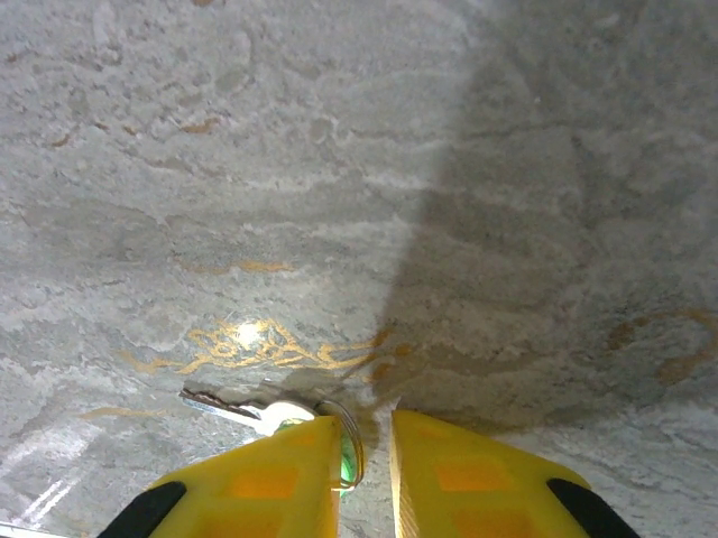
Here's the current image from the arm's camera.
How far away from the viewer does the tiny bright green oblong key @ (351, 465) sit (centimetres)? Approximately 10.2 cm.
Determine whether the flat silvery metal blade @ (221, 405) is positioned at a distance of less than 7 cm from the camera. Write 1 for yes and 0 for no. 0
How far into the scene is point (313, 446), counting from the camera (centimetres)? Approximately 7.7 cm.
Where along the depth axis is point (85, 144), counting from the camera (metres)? Approximately 0.088 m.
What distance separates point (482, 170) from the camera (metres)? Approximately 0.065 m.
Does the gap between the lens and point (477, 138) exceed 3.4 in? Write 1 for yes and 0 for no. 0
